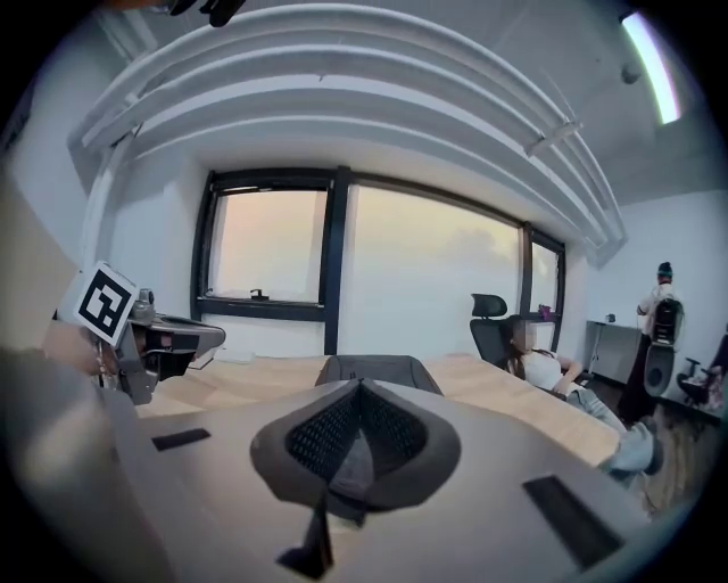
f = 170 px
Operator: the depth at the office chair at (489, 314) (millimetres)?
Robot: 1019 mm
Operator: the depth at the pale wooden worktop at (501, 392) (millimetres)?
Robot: 436 mm
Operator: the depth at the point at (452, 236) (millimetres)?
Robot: 1112 mm
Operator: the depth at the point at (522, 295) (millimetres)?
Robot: 1205 mm
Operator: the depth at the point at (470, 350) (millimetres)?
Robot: 1169 mm
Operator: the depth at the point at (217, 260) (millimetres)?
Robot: 912 mm
